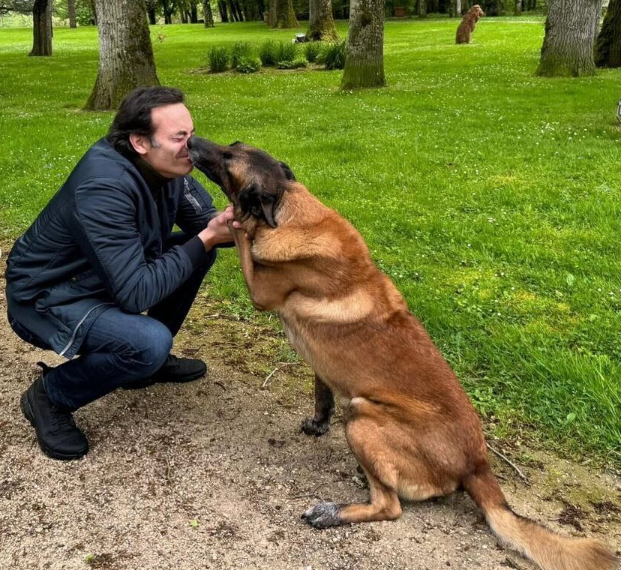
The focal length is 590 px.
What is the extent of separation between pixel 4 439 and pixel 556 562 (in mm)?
2765

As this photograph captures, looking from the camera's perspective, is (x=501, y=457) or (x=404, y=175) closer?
(x=501, y=457)

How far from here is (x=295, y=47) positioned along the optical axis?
21276mm

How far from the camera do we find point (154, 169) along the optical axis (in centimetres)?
303

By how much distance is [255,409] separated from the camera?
3483mm

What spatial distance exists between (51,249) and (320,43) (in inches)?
924

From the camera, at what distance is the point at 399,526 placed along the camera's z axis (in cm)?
260

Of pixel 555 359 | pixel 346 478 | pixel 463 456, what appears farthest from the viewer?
pixel 555 359

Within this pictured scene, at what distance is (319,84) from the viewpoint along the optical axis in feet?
50.0

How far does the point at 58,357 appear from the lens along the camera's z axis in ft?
13.2

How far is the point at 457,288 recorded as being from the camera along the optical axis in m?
4.62

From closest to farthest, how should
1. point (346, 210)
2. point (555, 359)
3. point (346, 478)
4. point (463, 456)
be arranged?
point (463, 456), point (346, 478), point (555, 359), point (346, 210)

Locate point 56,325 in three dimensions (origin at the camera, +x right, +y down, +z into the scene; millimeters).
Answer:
(-1252, 202, 2908)

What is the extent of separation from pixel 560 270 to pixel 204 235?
307cm

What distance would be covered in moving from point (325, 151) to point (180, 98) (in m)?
5.47

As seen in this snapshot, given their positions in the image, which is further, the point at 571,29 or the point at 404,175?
the point at 571,29

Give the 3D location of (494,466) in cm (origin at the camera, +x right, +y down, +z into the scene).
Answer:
(93, 92, 300)

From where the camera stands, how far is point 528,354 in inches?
148

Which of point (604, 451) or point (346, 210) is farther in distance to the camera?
point (346, 210)

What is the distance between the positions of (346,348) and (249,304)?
2.08 metres

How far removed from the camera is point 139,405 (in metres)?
3.50

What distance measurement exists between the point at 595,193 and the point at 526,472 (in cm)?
429

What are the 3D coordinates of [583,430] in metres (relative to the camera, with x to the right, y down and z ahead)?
(1.46, 0.78, 3.16)
